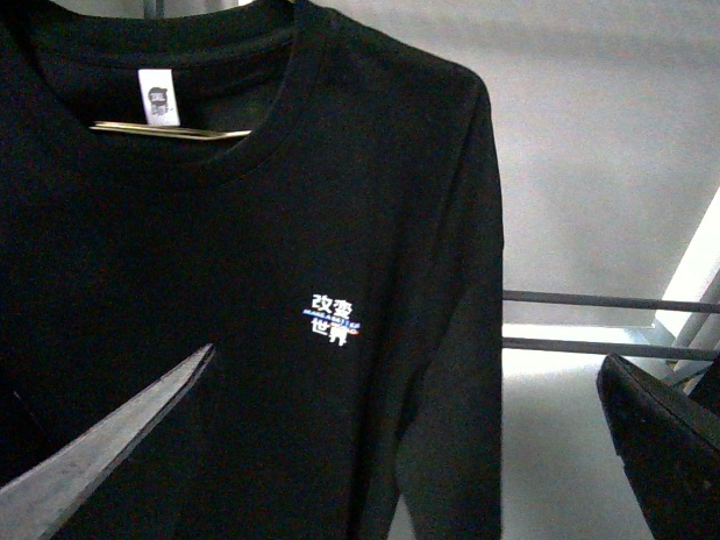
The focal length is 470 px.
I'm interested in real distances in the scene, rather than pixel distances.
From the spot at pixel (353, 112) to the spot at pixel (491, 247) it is 12.6 centimetres.
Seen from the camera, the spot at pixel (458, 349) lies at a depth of 32.3 centimetres.
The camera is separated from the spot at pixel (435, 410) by 33.3 centimetres.
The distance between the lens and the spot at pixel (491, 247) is 30.9 centimetres.
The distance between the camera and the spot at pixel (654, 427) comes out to 8.2 centimetres.
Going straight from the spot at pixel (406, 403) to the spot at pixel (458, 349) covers 5.8 centimetres.
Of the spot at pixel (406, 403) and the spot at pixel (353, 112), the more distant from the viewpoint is the spot at pixel (406, 403).
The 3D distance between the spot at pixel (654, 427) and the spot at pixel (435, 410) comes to 26.1 centimetres.
